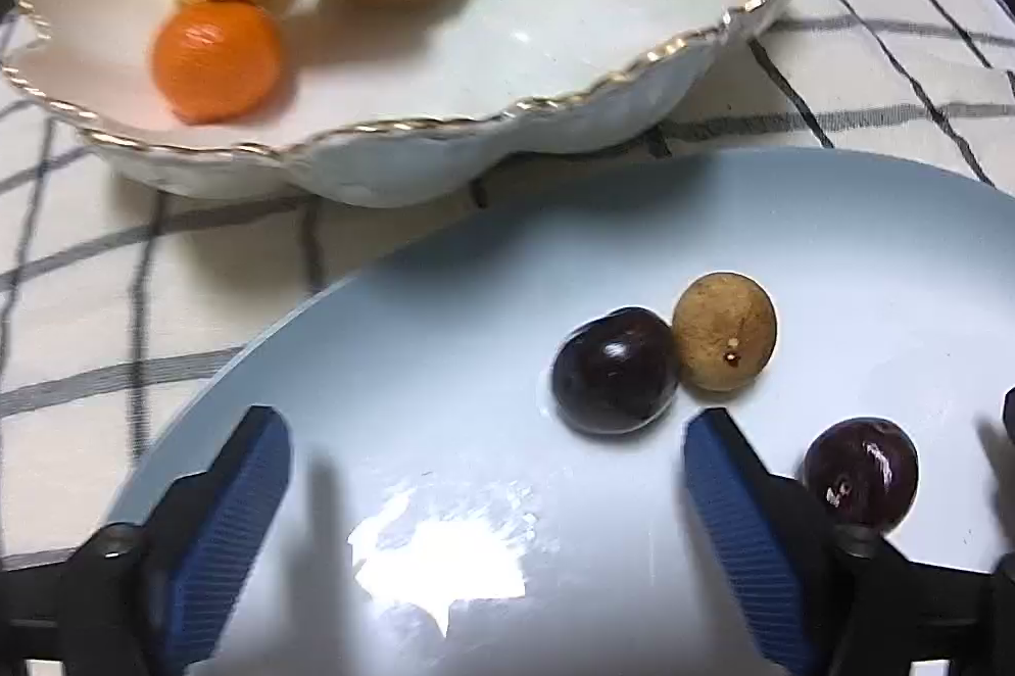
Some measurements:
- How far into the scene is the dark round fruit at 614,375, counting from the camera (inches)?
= 5.1
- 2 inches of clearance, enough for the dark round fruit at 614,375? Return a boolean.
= true
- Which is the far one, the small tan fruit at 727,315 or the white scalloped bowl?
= white scalloped bowl
